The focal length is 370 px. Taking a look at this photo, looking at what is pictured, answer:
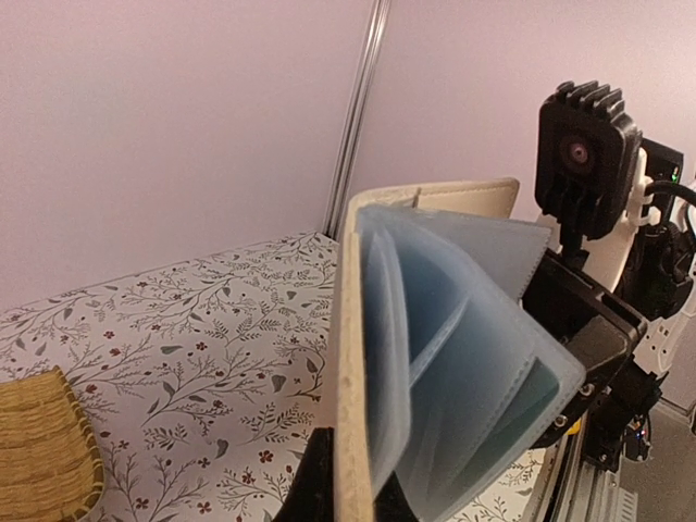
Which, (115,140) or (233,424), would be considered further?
(115,140)

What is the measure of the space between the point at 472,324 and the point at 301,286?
63.5 centimetres

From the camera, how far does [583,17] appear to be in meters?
0.520

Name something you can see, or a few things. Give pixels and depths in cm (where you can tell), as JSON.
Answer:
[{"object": "beige cover", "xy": [352, 360]}, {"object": "woven bamboo mat", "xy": [39, 447]}, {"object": "grey-blue pockets", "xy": [467, 360], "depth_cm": 8.9}]

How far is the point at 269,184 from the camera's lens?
79.1 centimetres

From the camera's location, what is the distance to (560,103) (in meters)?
0.106

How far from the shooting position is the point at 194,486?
302 mm

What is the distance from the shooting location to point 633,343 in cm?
11.5

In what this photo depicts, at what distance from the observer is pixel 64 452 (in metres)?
0.267

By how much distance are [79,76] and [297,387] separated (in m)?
0.541

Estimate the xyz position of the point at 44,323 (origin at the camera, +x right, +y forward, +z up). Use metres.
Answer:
(-0.453, 0.426, -0.102)

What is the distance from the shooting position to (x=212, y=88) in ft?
1.909

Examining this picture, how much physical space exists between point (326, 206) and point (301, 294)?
36.5 centimetres

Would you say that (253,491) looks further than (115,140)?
No

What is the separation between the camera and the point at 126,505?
0.843 ft

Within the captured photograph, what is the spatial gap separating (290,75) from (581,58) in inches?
23.31

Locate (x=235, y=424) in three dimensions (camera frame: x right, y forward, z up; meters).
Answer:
(-0.127, 0.390, -0.197)

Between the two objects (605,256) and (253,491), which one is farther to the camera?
(253,491)
